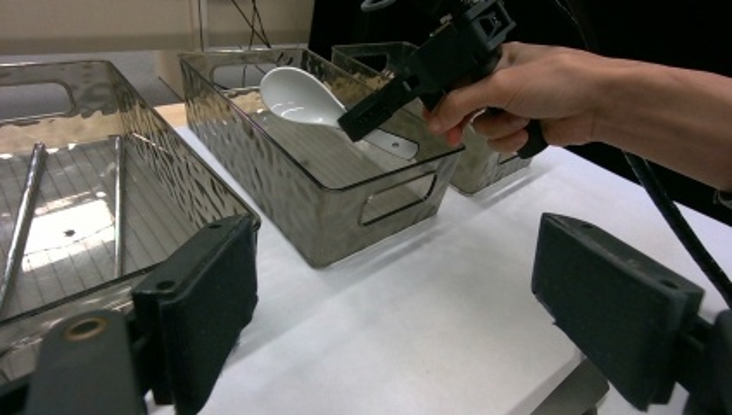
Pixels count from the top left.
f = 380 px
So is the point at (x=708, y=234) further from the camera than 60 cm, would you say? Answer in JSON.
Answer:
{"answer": false}
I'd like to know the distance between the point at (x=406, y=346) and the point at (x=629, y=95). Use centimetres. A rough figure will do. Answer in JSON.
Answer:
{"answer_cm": 20}
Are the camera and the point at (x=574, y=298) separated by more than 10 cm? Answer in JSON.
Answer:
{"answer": false}
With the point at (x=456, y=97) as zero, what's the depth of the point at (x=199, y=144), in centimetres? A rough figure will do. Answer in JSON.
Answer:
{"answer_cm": 15}
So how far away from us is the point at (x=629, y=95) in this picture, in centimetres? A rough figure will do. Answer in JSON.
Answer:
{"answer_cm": 22}
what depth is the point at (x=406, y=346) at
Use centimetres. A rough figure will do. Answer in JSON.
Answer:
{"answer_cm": 25}
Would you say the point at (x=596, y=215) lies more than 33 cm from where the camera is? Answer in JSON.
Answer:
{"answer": true}
